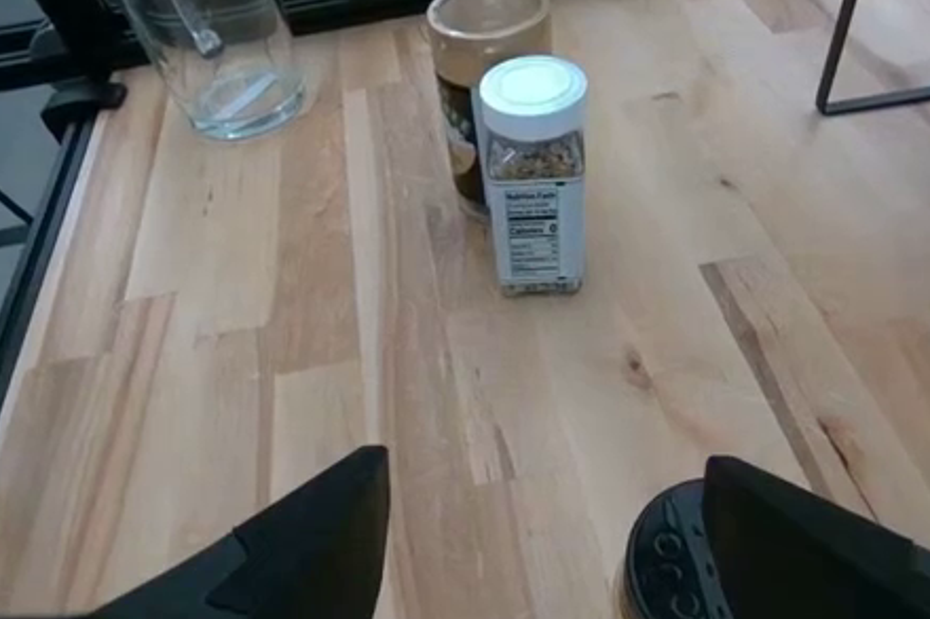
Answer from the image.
Check whether the end effector's approach axis comes within 29 millimetres of the white-lidded jar seen at (533, 87). (Y/N) N.
Quick one: gripper-relative move to the tan-lidded jar seen at (491, 13), all three components, in mm? left 9, up 98, forward 267
Determine the axial distance between the fingertips and the white-lidded jar seen at (533, 87). Give it in mm. Digits only. 206
